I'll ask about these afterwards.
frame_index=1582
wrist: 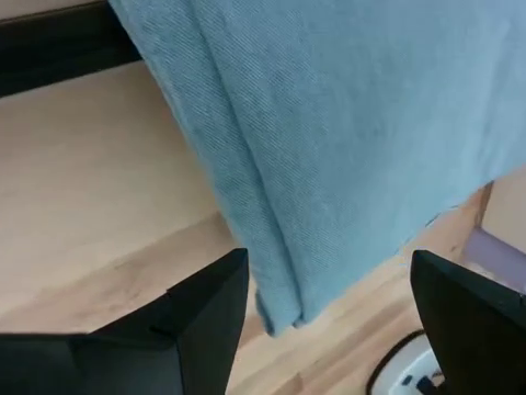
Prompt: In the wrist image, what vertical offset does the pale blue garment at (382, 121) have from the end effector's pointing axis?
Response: 3.6 cm up

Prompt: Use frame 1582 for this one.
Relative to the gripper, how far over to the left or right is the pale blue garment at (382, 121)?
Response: 2.5 cm right

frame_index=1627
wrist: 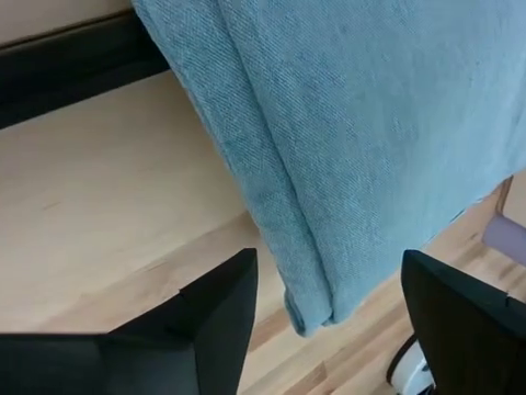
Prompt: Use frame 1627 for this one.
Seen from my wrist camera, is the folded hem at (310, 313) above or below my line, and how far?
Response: 4.8 cm down

